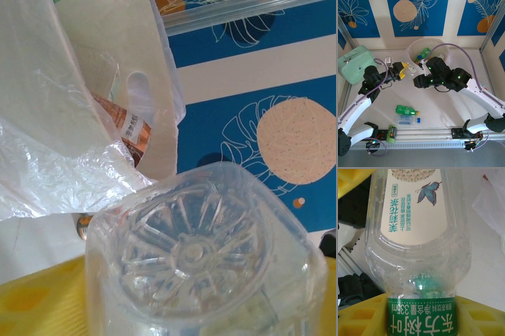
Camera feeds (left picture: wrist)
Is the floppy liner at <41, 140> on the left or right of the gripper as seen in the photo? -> With the gripper as reference, the floppy liner at <41, 140> sits to the left.
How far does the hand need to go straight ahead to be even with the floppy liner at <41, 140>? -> The approach-axis offset between the TCP and the floppy liner at <41, 140> is 4.8 cm.
